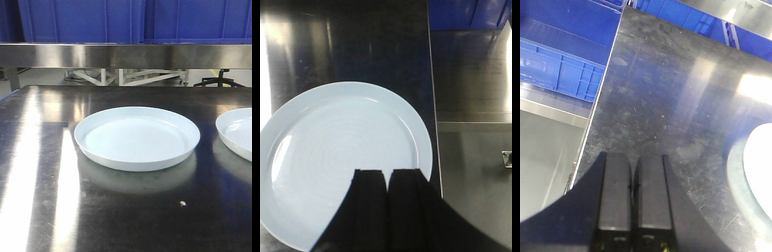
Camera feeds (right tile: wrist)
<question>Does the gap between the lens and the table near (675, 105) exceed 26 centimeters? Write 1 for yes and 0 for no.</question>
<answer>1</answer>
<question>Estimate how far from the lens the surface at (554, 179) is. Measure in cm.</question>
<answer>Approximately 107.2 centimeters.</answer>
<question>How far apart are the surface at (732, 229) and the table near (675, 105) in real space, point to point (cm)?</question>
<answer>I'd say 17.5 centimeters.</answer>
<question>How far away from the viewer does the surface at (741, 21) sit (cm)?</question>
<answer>51.2 centimeters, roughly.</answer>
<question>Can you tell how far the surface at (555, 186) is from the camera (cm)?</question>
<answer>Estimated at 105.6 centimeters.</answer>
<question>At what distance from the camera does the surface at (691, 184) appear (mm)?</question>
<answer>I'd estimate 316 millimeters.</answer>
